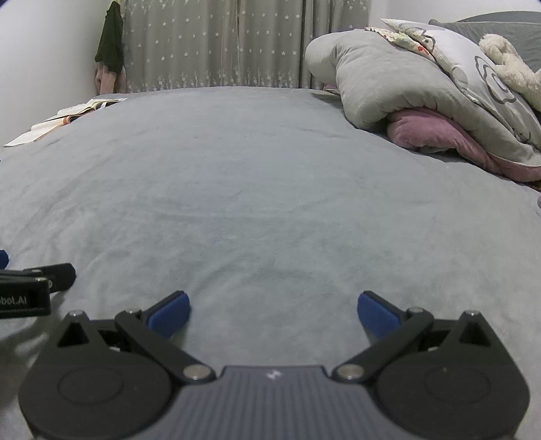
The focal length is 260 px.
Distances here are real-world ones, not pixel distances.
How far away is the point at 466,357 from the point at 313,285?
108 millimetres

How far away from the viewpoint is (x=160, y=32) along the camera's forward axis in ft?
5.805

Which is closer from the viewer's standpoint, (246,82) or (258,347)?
(258,347)

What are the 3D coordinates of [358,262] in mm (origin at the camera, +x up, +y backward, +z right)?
(-29, -169, 61)

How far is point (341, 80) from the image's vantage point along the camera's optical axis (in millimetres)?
593

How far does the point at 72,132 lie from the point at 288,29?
200.7 cm

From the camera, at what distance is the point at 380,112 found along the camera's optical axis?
47.5 centimetres

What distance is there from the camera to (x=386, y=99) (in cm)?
44.5

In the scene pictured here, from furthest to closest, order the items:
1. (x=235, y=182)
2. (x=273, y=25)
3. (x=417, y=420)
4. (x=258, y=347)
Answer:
(x=273, y=25)
(x=235, y=182)
(x=258, y=347)
(x=417, y=420)

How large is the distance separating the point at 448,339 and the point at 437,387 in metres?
0.024

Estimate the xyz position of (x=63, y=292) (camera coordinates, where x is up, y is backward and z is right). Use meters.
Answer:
(-0.047, -0.130, -0.141)

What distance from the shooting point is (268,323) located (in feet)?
0.421

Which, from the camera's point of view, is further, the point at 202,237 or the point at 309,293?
the point at 202,237

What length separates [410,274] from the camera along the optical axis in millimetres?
159

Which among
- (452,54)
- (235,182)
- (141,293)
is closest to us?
(141,293)

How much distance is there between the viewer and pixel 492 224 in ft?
0.733

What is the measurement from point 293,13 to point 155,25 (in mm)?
1250

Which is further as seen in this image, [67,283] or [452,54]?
[452,54]

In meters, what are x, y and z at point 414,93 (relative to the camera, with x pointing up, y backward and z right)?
(0.248, -0.400, 0.274)

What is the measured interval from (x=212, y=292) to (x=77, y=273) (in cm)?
10.5

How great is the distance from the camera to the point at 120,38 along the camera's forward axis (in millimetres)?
1640

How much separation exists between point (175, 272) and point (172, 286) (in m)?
0.012

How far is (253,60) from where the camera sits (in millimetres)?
1975
